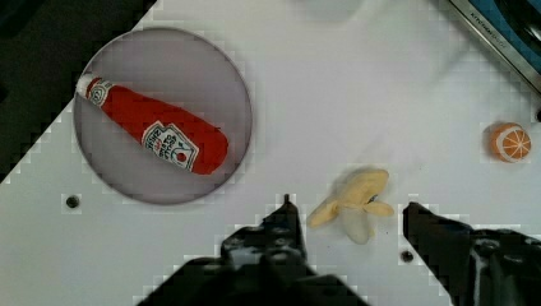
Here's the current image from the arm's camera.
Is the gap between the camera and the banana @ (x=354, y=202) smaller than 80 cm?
yes
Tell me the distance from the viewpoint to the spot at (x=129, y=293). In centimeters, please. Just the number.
56.9
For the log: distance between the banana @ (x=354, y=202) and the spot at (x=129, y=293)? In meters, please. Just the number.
0.350
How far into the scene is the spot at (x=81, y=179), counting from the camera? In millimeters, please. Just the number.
567
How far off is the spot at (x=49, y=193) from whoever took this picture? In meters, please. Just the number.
0.567
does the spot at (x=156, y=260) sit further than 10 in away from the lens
yes
